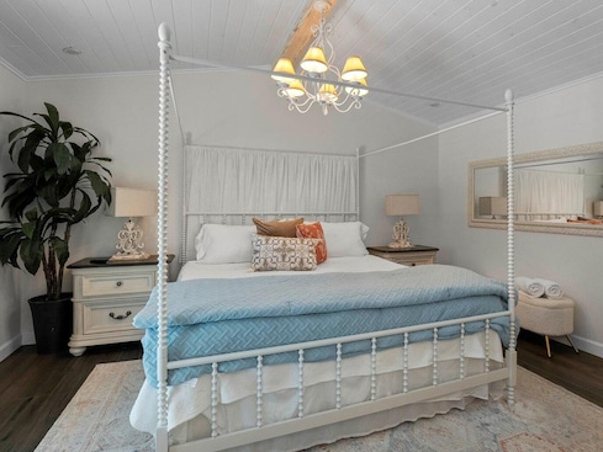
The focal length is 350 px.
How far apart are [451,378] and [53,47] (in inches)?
144

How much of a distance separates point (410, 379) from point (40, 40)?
3.41 m

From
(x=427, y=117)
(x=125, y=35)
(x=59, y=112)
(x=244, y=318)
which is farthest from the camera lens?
(x=427, y=117)

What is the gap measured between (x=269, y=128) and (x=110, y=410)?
2.83 m

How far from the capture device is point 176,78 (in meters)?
3.60

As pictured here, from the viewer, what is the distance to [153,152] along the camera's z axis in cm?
349

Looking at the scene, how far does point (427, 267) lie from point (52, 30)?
314 centimetres

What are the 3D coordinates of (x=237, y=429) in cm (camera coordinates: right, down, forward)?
(-29, 93, 165)

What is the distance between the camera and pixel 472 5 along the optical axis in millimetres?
2235

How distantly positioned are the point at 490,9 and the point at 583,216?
1.89m

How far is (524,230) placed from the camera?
3298 millimetres

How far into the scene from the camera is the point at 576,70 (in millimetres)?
2645

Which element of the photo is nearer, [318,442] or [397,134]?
[318,442]

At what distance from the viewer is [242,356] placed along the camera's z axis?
1.57 m

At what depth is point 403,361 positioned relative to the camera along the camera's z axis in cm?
185

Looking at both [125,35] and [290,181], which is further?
[290,181]

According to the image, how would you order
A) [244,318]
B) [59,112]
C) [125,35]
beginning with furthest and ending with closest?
[59,112]
[125,35]
[244,318]

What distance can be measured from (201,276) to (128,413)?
0.90m

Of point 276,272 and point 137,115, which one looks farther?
point 137,115

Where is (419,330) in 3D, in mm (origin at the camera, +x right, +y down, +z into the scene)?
(650, 569, 1875)

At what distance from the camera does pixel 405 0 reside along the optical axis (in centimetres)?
235

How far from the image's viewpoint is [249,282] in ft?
6.56

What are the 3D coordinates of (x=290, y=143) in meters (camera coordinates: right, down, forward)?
(-0.11, -0.93, 3.88)
